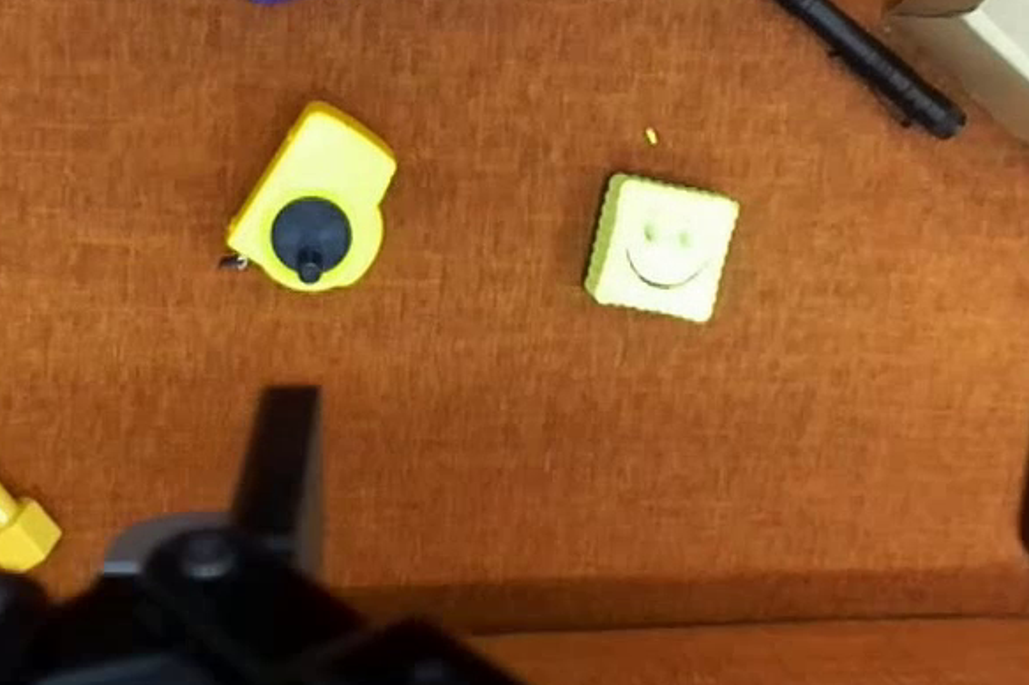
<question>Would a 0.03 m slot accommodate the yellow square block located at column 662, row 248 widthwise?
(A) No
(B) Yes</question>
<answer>A</answer>
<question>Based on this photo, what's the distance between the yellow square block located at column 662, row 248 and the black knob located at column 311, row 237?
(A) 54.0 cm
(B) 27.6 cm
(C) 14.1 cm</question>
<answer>C</answer>
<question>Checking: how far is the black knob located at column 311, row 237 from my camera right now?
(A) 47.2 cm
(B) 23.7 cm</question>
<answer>A</answer>
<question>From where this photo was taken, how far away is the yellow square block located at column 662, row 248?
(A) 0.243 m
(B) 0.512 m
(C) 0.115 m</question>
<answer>B</answer>
